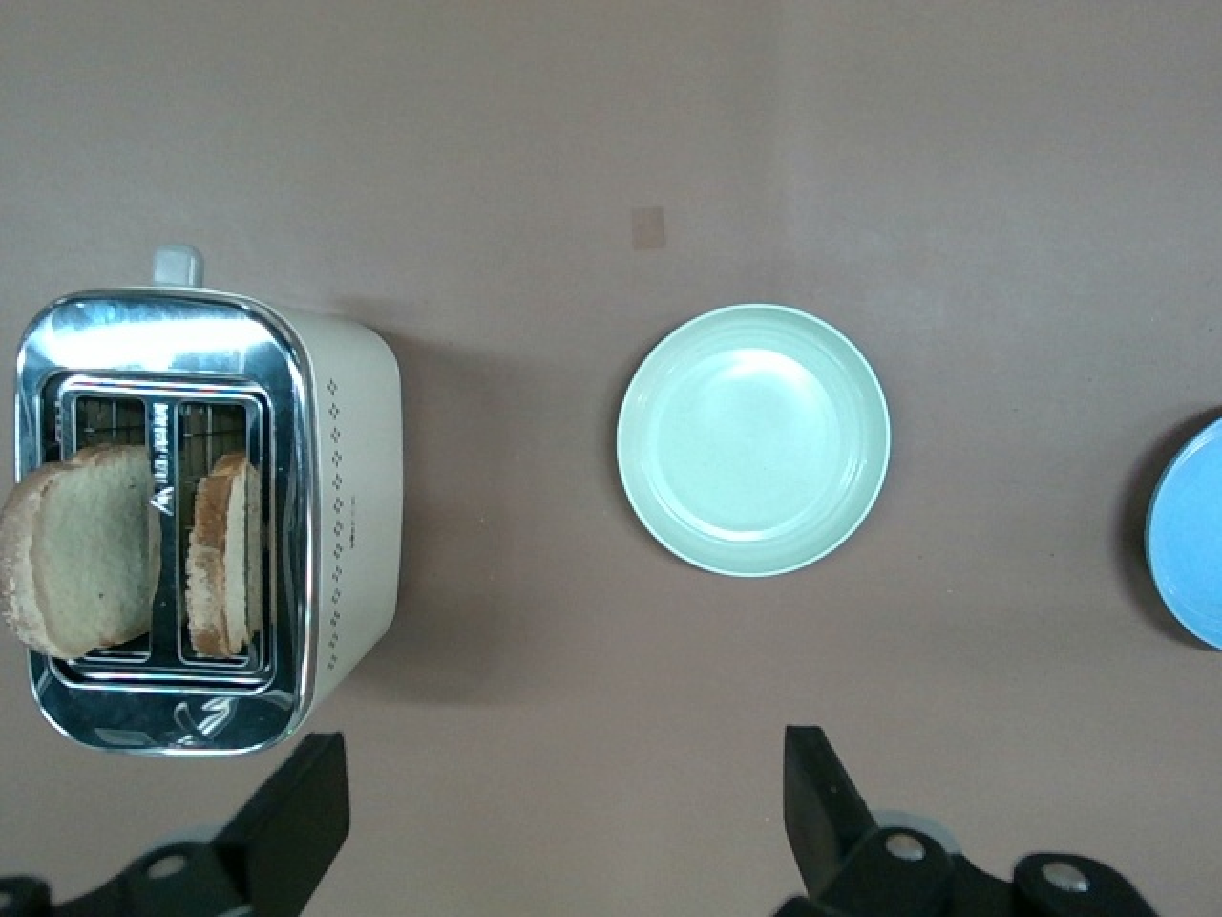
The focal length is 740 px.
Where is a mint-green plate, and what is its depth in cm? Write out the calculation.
Position in the image: (753, 440)
Endpoints: (615, 441), (890, 441)
Size in the image = 890 - 615 = 275 px
True size ≈ 20.0 cm
Distance = focal length · true size / size in the image = 740 · 20.0 / 275 = 53.8 cm
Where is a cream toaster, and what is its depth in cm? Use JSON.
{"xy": [342, 495], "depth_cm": 42.0}
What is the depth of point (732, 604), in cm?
57.2
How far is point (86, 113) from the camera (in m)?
0.527
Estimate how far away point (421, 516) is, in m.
0.562
